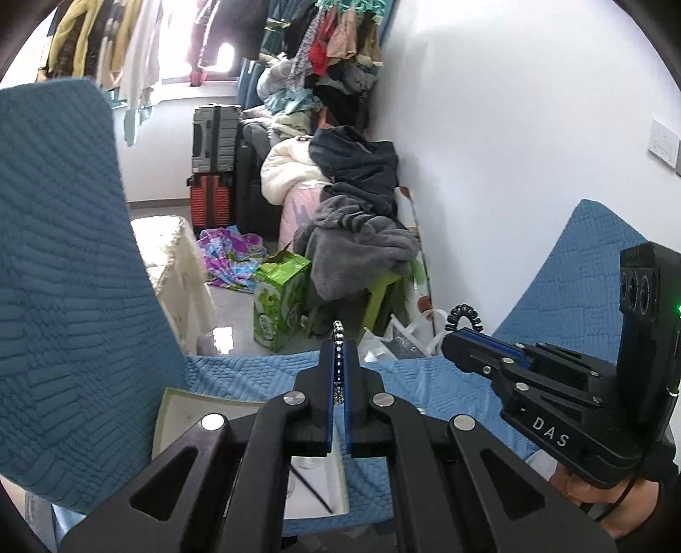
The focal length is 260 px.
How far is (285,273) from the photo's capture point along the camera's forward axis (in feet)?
2.731

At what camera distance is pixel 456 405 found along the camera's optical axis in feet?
1.563

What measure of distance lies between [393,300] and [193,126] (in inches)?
51.88

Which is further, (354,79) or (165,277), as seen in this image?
(354,79)

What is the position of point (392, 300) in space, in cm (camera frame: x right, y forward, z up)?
(22.4, 104.0, -8.1)

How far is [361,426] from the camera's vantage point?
0.229ft

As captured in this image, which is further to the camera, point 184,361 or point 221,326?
point 221,326

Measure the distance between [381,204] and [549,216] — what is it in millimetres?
544

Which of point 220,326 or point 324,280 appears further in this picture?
point 220,326

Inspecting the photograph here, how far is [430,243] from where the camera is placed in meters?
0.945

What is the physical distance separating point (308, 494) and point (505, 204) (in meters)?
0.822

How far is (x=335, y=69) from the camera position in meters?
0.965

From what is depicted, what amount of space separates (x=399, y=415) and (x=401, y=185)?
1.169m

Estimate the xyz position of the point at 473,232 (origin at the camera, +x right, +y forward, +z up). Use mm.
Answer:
(438, 747, 155)

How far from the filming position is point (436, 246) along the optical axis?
0.921 m

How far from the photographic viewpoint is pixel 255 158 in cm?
123.5

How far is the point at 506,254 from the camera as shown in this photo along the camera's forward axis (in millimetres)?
629
